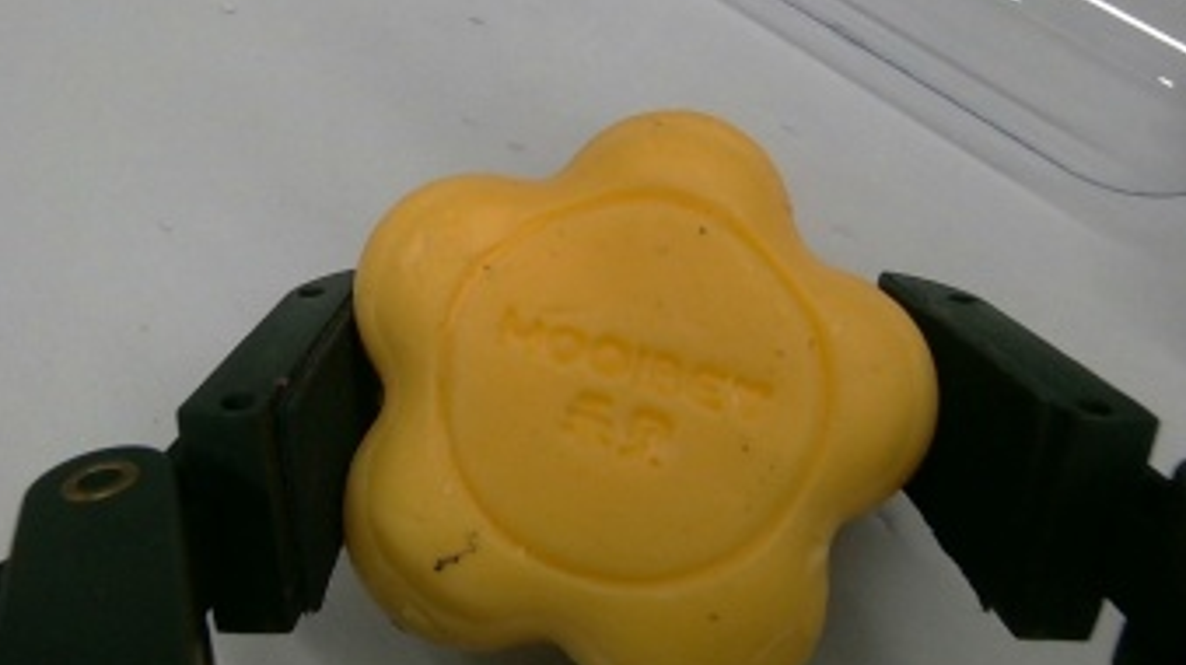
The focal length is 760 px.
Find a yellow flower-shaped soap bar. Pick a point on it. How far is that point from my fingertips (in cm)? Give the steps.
Where the fingertips would meet: at (618, 337), depth: about 11.2 cm
Yellow flower-shaped soap bar: at (659, 386), depth: about 6.7 cm
Forward = object depth - fingertip depth = 6.7 - 11.2 = -4.5 cm
Right of the fingertips: about 0.0 cm
Down from the fingertips: about 0.2 cm
Distance = sqrt(forward^2 + right^2 + down^2) = sqrt((-4.5)^2 + 0.0^2 + 0.2^2) = 4.5 cm
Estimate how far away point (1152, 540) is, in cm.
6.4
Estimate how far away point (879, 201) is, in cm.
12.6
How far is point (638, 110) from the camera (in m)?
0.133
